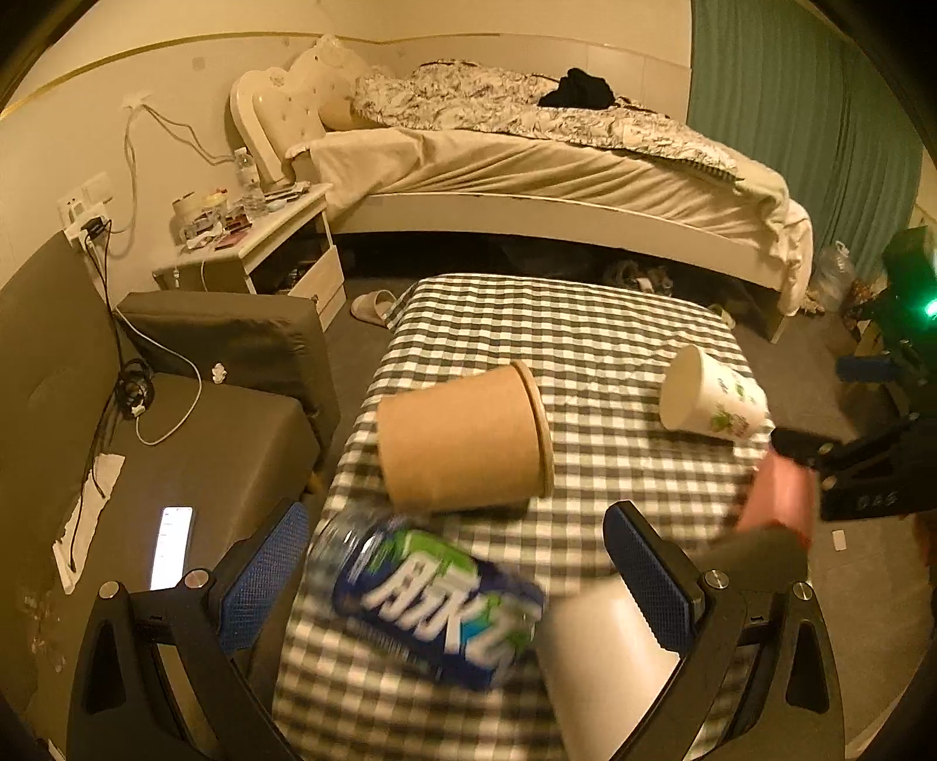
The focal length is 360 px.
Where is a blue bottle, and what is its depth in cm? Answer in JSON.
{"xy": [447, 611], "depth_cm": 13.5}
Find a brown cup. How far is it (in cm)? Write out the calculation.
Pixel: (467, 442)
Endpoints: (381, 463), (548, 424)
Apparent size = √((548 − 381)² + (463 − 424)²) = 171 px
Physical size ≈ 8.8 cm
Depth = focal length × physical size / apparent size = 360 × 8.8 / 171 = 18.5 cm
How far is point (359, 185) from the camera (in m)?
1.007
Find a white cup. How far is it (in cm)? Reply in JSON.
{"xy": [704, 397], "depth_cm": 21.5}
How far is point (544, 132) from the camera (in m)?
0.860
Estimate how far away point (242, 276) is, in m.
0.707
